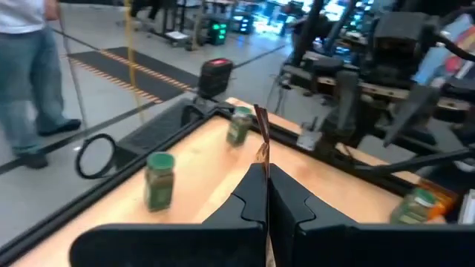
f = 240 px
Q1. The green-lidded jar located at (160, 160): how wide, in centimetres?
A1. around 4.7 cm

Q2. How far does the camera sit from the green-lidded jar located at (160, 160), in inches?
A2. around 15.8 in

